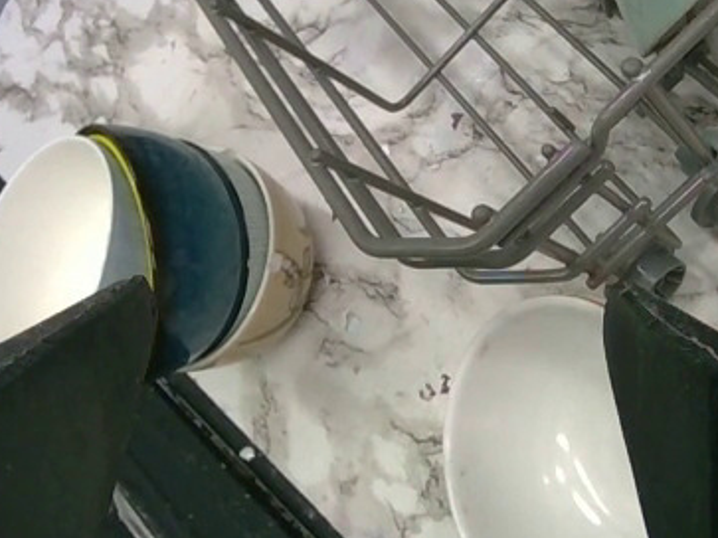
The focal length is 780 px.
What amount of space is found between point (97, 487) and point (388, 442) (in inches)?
10.74

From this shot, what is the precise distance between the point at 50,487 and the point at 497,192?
0.976 feet

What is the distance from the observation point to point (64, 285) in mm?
392

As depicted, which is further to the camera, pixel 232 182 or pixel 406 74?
pixel 406 74

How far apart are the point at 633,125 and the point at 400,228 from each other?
131mm

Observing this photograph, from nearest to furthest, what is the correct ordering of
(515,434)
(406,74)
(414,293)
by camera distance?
(515,434)
(414,293)
(406,74)

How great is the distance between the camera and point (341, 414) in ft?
1.351

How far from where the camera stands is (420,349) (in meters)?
0.390

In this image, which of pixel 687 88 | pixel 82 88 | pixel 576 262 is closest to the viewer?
pixel 576 262

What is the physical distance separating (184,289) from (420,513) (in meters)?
0.152

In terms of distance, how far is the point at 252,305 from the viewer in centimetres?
37.1

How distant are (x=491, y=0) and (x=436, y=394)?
20.8 cm

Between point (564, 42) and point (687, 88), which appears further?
point (564, 42)

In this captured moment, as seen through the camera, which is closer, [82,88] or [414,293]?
[414,293]

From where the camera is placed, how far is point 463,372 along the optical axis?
0.300 m

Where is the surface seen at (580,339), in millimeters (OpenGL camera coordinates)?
(81, -25, -282)

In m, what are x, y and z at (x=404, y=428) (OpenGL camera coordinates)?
(0.023, -0.077, -0.388)

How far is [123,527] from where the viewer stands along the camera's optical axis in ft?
1.594

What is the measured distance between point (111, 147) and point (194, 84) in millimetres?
210

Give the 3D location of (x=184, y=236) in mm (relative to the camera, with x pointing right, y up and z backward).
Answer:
(-74, 14, -336)

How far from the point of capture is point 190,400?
1.582 ft

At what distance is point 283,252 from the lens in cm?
38.3

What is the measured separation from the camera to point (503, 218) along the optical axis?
20.0cm
